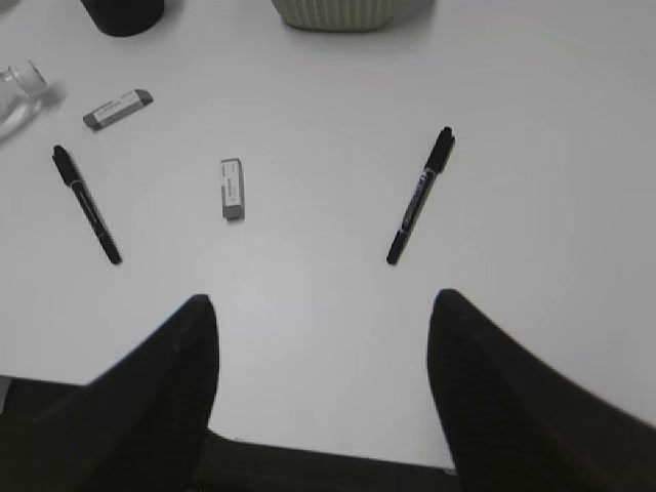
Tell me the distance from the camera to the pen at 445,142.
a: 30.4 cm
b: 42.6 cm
b

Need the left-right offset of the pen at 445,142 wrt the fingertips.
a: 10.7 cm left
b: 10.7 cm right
b

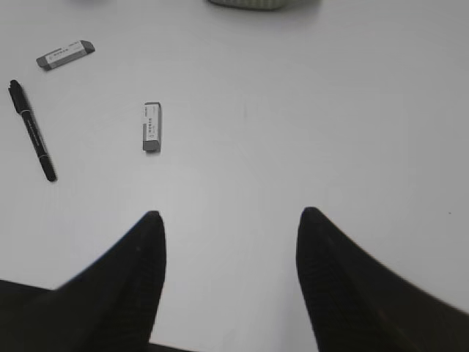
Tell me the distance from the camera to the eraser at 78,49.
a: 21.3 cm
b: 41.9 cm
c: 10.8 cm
b

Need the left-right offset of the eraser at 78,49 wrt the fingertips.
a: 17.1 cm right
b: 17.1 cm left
b

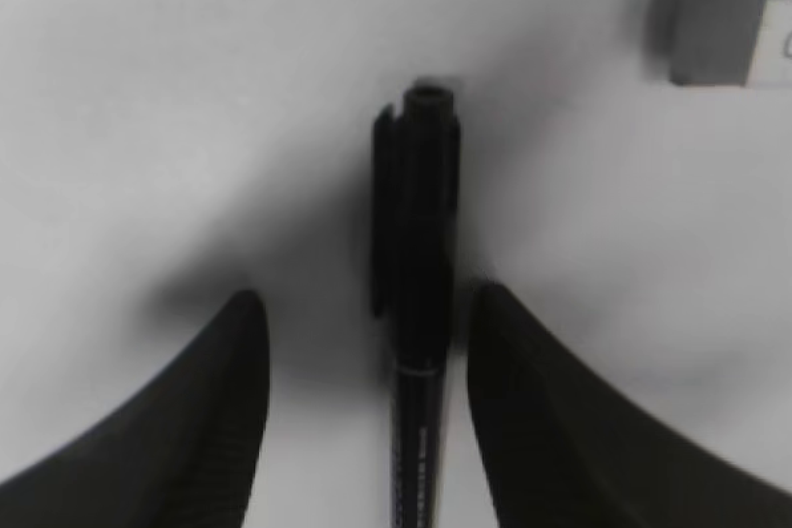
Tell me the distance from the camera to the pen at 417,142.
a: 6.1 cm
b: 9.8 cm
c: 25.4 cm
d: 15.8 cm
b

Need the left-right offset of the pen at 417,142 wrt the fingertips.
0.7 cm right

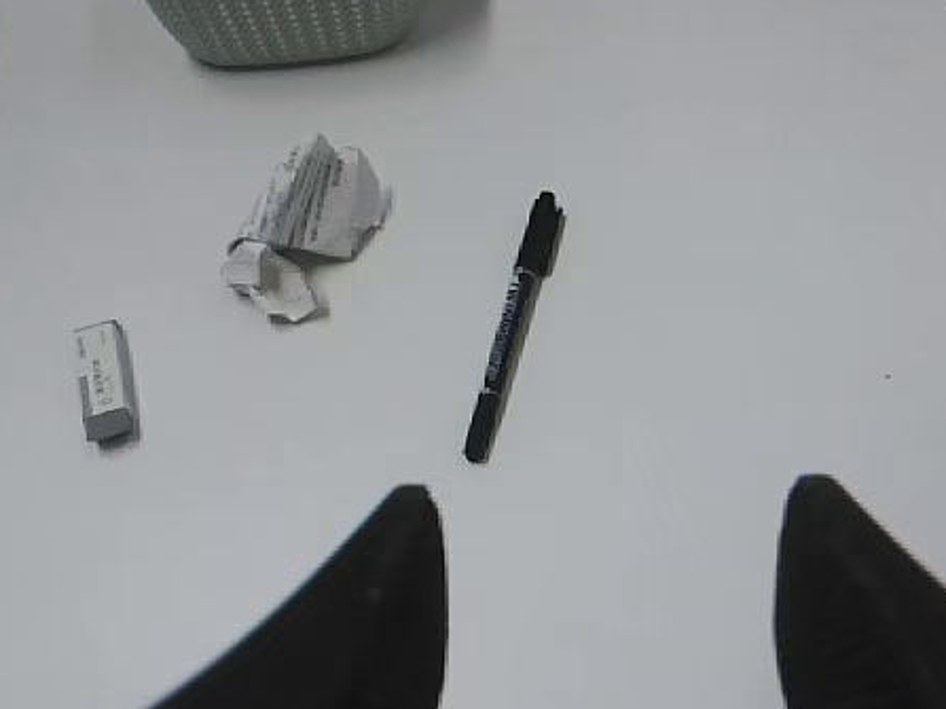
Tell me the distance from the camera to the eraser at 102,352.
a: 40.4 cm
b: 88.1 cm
a

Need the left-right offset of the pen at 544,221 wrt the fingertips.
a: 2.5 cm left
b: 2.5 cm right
a

